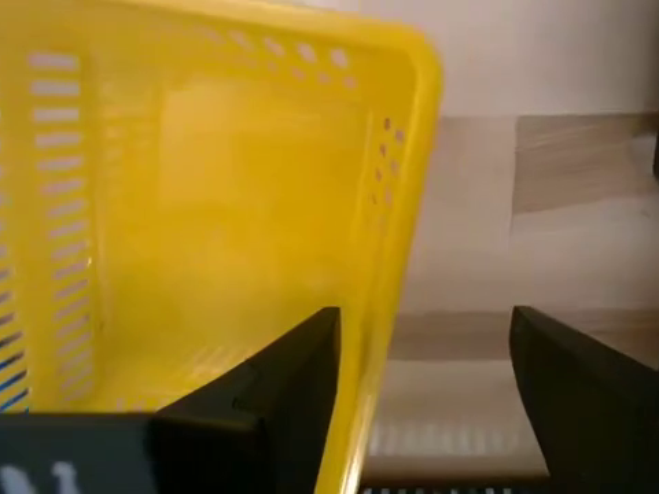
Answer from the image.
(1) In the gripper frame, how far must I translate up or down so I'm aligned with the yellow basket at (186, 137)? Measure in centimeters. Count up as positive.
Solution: 4.1
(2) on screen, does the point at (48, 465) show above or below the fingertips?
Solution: Below.
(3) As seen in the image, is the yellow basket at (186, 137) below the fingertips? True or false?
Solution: False.
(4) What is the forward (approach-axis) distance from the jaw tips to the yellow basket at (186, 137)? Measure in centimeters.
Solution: 3.8
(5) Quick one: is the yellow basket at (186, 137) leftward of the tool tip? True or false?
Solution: True.
